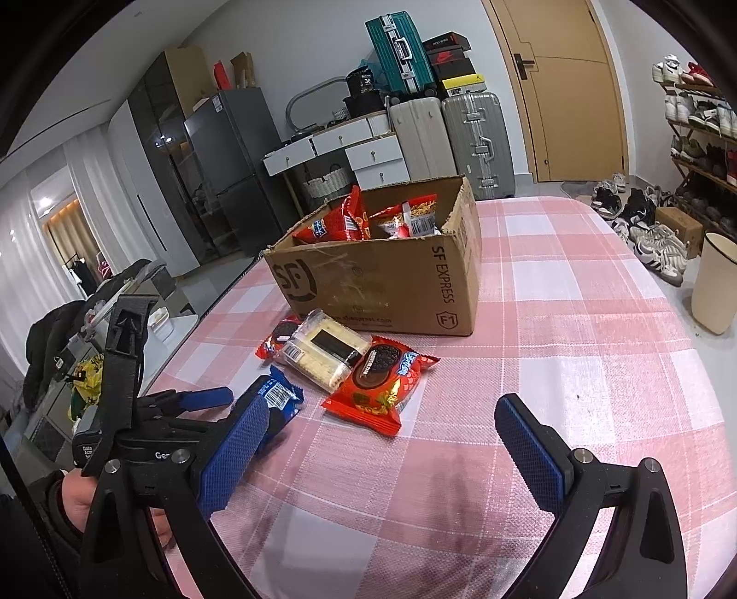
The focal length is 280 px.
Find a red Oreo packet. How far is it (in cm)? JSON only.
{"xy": [372, 398], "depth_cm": 20.7}
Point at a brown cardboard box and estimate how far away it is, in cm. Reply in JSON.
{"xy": [418, 284], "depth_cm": 23.5}
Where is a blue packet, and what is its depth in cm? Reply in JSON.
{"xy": [285, 398], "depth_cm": 23.1}
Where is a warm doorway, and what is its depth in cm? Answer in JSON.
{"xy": [561, 150], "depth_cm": 176.2}
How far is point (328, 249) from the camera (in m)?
0.25
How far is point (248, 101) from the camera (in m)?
1.72
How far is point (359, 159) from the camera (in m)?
1.75
